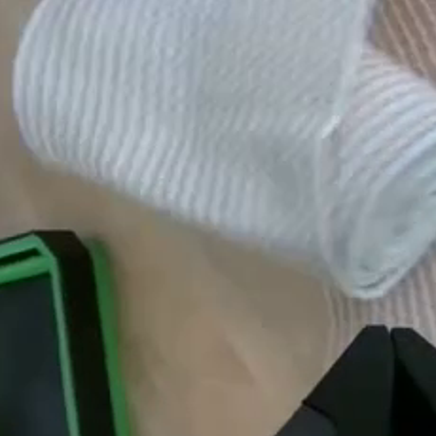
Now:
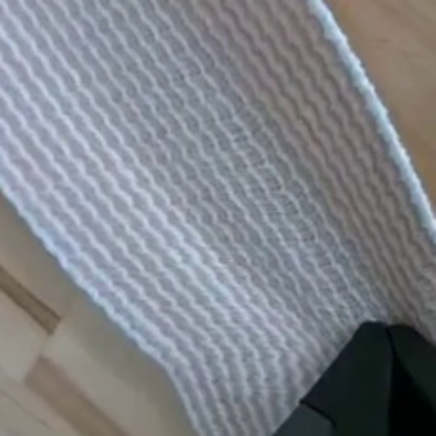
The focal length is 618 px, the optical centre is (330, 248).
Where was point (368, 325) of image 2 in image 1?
moved
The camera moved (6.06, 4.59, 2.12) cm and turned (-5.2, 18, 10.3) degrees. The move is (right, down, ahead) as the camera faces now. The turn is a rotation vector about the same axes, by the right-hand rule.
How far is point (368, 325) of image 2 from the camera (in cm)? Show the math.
Match in image 1: it moved, so can't triangulate
Estimated depth ≈ 10.6 cm
